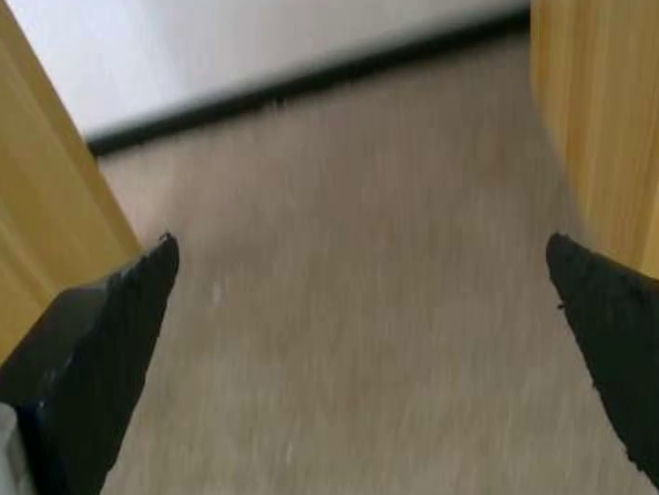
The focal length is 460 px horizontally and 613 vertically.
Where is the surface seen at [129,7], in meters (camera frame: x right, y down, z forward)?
(-0.358, -0.323, 0.801)

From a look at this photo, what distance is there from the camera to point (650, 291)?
0.09 meters

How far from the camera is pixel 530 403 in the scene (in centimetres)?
42.6

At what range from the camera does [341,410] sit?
48.2cm

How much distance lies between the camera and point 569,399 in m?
0.42

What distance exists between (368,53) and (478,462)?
0.58 metres

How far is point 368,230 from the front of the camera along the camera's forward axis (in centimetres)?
62.6

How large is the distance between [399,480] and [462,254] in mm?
228

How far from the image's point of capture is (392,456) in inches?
17.20

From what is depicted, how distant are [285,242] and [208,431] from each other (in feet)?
0.77

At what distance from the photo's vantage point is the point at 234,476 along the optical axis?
1.552 feet

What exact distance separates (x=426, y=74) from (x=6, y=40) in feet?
2.06

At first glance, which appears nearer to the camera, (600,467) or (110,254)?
(600,467)

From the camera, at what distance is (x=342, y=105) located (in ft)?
2.73

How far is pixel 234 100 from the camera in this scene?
87.9 cm

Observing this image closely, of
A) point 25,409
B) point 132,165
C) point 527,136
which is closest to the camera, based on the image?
point 25,409

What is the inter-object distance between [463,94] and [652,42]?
1.377ft

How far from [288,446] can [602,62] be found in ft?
1.38

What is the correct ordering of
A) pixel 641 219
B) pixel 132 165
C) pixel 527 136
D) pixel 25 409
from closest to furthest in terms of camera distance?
pixel 25 409 → pixel 641 219 → pixel 527 136 → pixel 132 165

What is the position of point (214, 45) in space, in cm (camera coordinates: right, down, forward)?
(-21.2, -27.9, 82.6)

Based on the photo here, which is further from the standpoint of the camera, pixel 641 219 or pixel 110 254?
pixel 110 254

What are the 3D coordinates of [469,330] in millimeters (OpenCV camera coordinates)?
(154, 68, 491)

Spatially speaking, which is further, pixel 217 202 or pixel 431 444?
pixel 217 202
